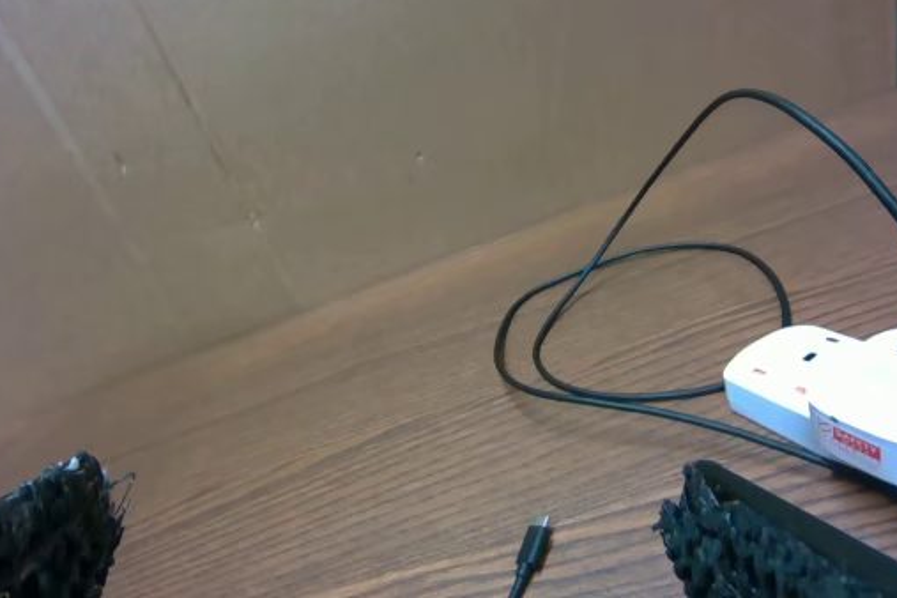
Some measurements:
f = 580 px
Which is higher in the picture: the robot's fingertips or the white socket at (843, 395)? In the picture, the white socket at (843, 395) appears higher than the robot's fingertips.
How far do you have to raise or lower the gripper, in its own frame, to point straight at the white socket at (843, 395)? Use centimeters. The gripper should go 7.0cm down.
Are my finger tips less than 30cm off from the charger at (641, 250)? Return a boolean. False
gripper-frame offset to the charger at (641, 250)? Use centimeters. Move 20.1cm to the right, 11.2cm down and 38.6cm forward.
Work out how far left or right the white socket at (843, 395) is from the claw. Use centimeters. I'd say 18.0cm to the right.
